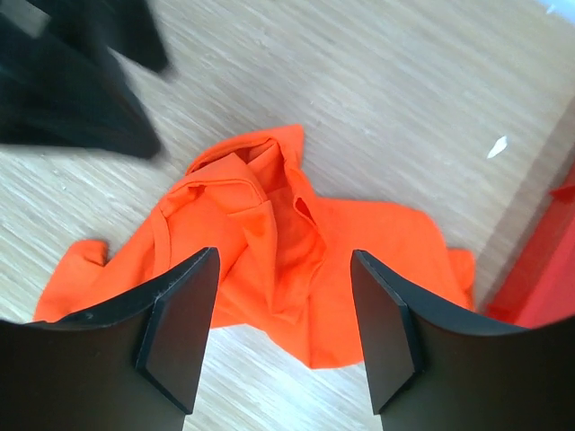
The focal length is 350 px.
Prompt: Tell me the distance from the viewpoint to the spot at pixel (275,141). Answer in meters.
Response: 0.333m

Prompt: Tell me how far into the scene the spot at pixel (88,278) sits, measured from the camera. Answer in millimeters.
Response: 341mm

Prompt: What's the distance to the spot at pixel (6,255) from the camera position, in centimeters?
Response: 36.1cm

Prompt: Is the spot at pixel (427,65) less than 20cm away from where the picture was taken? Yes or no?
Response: No

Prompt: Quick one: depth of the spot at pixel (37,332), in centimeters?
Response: 4.4cm

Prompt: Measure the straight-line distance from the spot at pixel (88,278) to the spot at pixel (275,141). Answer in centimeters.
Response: 22.6cm

